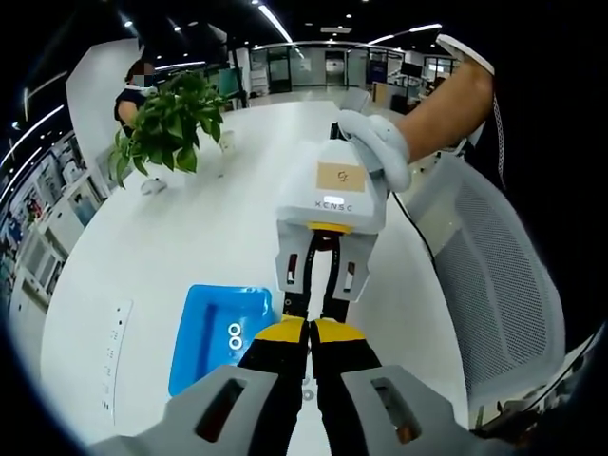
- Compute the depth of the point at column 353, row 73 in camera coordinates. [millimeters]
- ~4778 mm
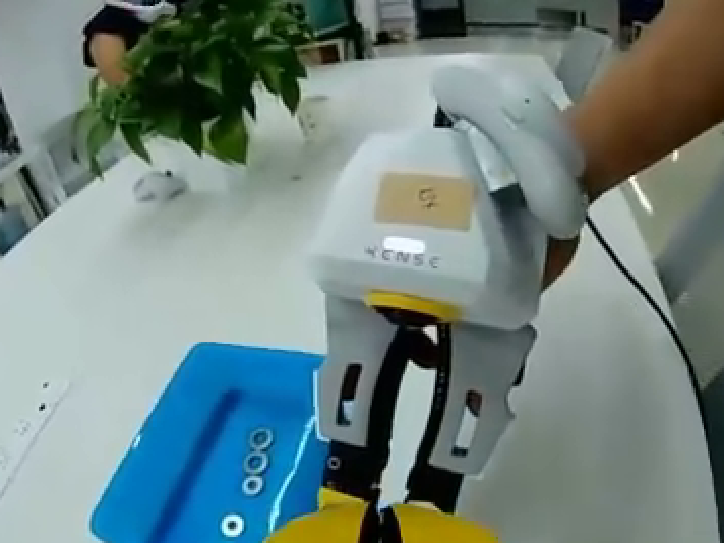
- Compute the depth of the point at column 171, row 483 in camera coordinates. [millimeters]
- ~258 mm
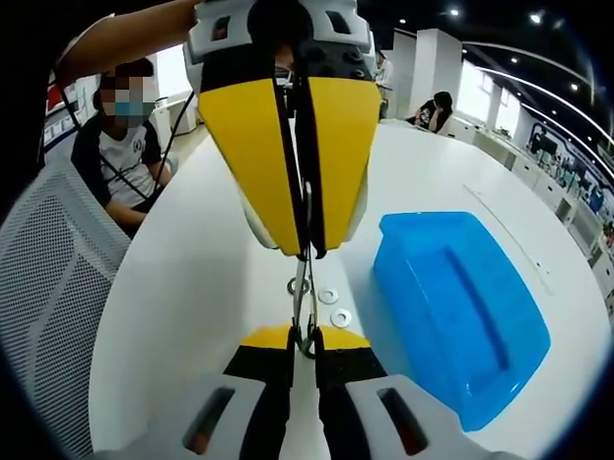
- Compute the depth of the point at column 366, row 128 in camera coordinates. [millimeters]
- ~50 mm
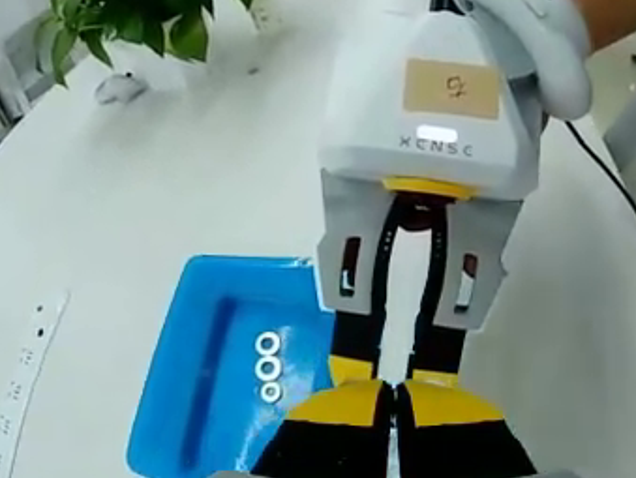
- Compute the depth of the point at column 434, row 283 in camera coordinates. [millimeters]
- ~169 mm
